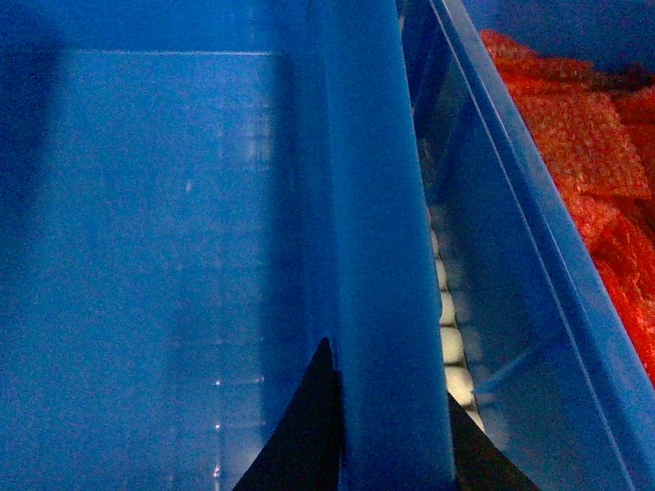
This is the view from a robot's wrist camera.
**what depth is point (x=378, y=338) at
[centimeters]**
6.7 cm

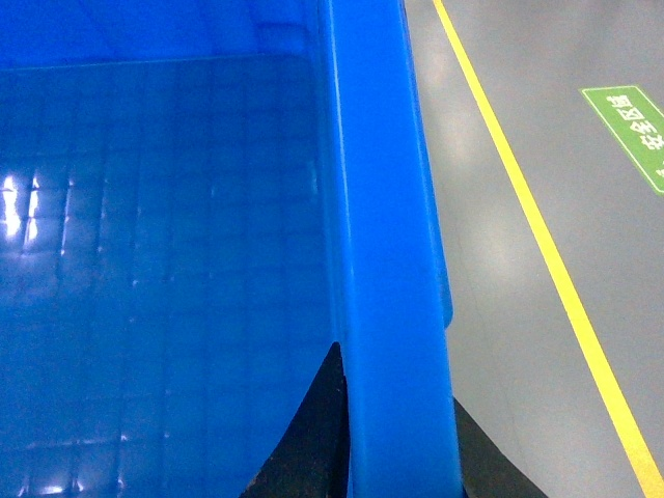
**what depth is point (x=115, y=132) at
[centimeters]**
26.2 cm

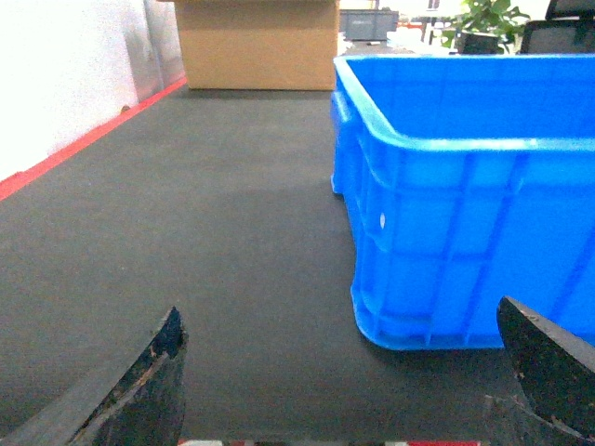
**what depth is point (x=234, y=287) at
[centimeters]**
35.8 cm

